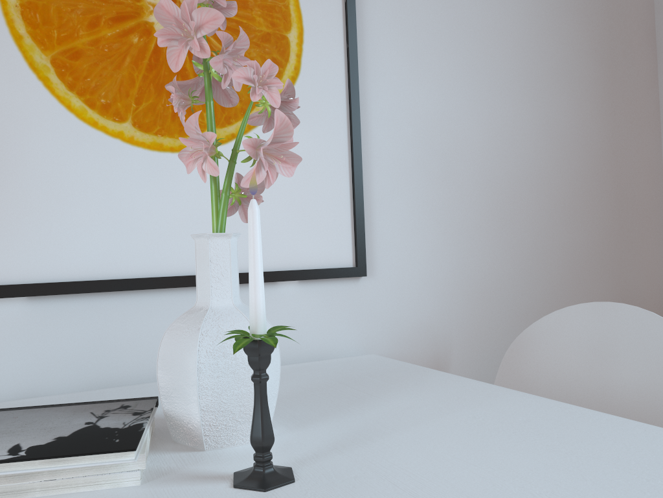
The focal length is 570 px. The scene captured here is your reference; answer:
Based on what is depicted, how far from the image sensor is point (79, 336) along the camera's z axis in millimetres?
979

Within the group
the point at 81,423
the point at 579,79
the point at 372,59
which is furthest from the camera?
the point at 579,79

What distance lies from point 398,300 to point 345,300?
5.3 inches

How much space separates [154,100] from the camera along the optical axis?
1.04 metres

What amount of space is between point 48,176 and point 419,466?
75 cm

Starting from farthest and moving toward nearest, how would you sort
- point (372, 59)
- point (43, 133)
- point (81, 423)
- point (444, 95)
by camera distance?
point (444, 95), point (372, 59), point (43, 133), point (81, 423)

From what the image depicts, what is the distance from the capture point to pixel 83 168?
3.22 ft

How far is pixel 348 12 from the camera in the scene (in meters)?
1.22

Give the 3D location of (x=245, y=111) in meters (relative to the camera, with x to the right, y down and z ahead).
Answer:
(-0.13, -0.25, 1.12)

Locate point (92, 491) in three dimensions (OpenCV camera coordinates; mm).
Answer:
(-205, 229, 530)

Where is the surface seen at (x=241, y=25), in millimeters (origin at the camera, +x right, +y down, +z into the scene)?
(-143, -423, 1119)

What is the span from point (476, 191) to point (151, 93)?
777 mm

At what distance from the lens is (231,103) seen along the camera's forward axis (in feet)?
2.49

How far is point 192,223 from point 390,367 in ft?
1.48

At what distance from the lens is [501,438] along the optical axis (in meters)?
0.63

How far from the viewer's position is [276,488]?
52 centimetres

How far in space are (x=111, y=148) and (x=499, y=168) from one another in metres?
0.91

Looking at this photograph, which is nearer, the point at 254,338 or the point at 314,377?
the point at 254,338

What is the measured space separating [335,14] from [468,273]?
0.66 metres

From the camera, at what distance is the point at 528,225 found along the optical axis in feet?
4.76

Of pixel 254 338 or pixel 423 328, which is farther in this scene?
pixel 423 328

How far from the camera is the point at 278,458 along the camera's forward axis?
0.60 m

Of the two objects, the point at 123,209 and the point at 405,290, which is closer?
the point at 123,209
